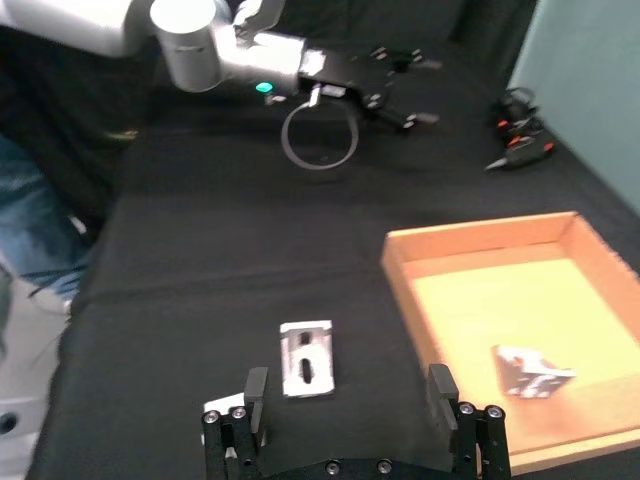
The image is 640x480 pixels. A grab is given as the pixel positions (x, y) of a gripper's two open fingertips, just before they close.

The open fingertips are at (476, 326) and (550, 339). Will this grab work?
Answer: No

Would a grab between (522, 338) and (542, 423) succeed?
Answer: Yes

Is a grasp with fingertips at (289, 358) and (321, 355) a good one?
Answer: No

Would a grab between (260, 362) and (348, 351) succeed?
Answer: Yes

